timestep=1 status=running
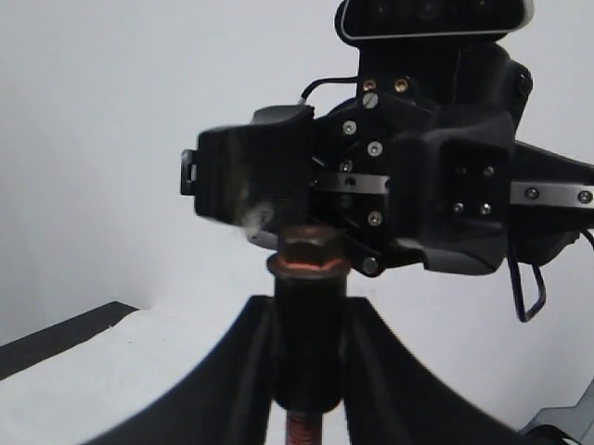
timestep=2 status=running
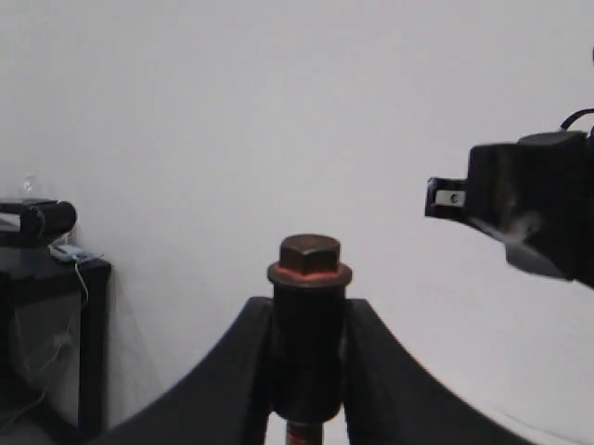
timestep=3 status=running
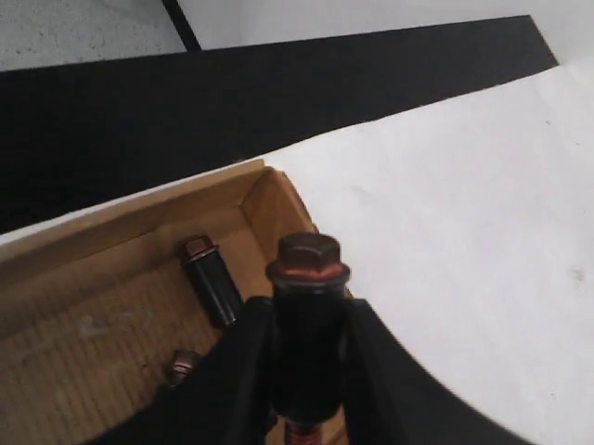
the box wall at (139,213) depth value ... 20 centimeters
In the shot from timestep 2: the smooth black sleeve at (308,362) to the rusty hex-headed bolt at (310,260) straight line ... 2 centimeters
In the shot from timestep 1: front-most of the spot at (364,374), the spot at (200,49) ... the spot at (364,374)
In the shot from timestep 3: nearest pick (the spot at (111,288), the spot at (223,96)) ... the spot at (111,288)
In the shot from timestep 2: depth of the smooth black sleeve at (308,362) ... 10 centimeters
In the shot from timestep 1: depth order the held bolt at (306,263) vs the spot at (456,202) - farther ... the spot at (456,202)
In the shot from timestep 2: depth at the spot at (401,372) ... 8 centimeters
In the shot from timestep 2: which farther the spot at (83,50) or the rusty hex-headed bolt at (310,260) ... the spot at (83,50)
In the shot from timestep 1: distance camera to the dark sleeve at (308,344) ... 10 centimeters
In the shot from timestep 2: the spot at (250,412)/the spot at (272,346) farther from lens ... the spot at (272,346)
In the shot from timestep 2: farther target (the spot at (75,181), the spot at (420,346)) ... the spot at (75,181)
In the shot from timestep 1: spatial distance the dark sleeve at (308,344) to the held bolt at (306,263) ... 2 centimeters
